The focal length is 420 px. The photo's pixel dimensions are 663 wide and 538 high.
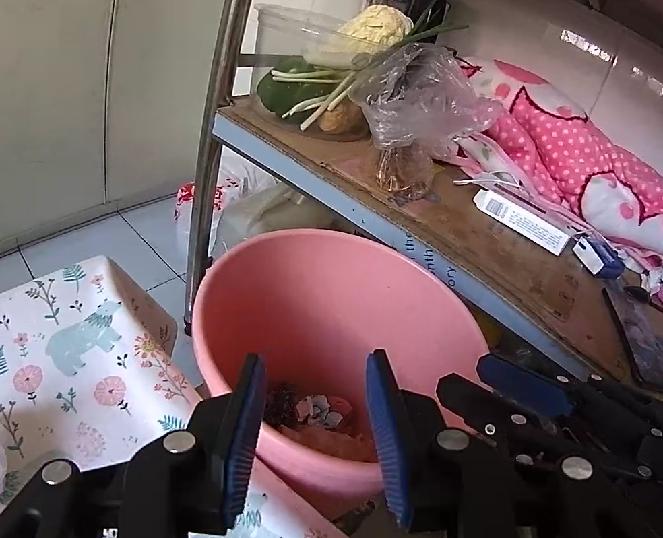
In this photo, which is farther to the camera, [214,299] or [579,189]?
[579,189]

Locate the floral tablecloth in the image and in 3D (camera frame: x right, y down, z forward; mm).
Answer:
(65, 341), at (-184, 52, 243)

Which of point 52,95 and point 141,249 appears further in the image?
point 141,249

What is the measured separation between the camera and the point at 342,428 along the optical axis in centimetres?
42.1

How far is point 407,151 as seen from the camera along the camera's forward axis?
47.9cm

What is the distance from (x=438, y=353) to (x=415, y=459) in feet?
0.977

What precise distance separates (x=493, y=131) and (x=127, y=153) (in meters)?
0.898

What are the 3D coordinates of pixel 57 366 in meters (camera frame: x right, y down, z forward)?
(-0.182, 0.067, 0.229)

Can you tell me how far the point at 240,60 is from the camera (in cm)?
55.4

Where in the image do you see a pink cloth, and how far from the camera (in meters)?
[578,159], 0.534 meters

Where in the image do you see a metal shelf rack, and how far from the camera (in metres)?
(221,126), 0.570 metres

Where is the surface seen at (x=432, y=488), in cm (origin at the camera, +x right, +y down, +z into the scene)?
(1.9, 4.1, 6.8)

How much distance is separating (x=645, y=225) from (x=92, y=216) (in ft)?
4.067

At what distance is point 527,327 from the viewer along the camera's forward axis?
1.288ft

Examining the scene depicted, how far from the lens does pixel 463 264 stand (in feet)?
1.346

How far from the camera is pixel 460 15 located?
651mm

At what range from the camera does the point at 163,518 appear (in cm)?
5.5

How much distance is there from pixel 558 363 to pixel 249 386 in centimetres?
38.1

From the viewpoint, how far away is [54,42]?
640mm

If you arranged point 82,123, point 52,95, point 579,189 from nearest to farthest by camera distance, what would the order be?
point 579,189 → point 52,95 → point 82,123

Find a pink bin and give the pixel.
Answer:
[321, 301]

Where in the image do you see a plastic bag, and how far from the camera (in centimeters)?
(416, 106), 45.9 centimeters
